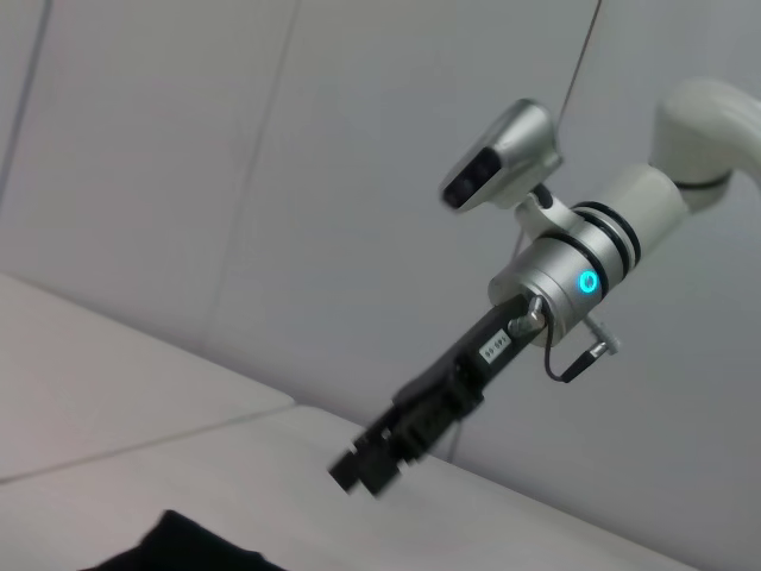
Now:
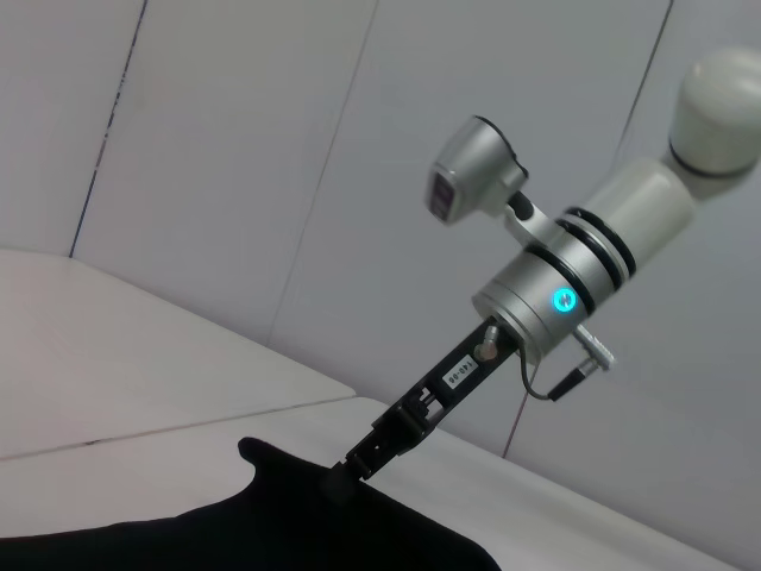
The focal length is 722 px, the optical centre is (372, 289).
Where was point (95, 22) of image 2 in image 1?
out of view
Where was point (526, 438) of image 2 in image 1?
[471, 441]
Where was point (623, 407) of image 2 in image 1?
[567, 406]
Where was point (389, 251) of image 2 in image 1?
[325, 252]
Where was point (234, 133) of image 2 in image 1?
[157, 130]
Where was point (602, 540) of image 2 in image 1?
[551, 547]
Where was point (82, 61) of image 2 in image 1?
out of view
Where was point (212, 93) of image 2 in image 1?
[131, 87]
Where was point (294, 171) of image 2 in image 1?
[222, 169]
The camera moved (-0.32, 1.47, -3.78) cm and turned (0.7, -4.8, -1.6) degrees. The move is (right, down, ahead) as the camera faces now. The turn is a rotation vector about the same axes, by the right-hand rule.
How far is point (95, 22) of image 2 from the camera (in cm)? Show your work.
In image 1: out of view, so can't triangulate
Estimated depth ~ 106.4 cm
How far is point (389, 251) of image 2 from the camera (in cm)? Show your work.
In image 1: (325, 252)
Lens distortion: small
Corrected for the turn = (325, 252) rotated by (-0.7, 4.8, 1.6) degrees = (386, 260)
Shift in y = 260 - 251 = 9 px, too small to triangulate
Estimated depth ~ 97.4 cm
